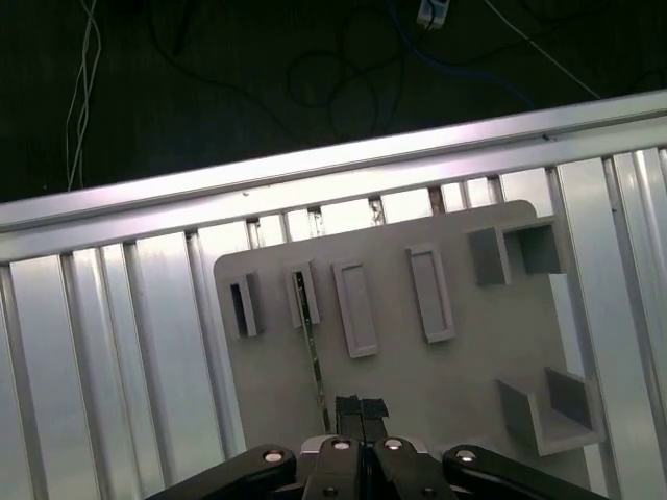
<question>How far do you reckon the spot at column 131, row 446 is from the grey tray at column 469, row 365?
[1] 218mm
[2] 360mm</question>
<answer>[1]</answer>
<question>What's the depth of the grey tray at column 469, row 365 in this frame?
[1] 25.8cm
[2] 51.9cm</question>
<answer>[1]</answer>
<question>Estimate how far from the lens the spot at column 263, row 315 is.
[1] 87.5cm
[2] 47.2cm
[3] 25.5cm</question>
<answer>[3]</answer>
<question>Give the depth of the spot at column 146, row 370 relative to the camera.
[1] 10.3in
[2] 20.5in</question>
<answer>[1]</answer>
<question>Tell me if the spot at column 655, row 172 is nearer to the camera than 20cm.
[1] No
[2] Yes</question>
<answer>[1]</answer>
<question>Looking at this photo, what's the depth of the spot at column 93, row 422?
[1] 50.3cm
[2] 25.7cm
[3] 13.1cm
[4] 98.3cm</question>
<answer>[2]</answer>
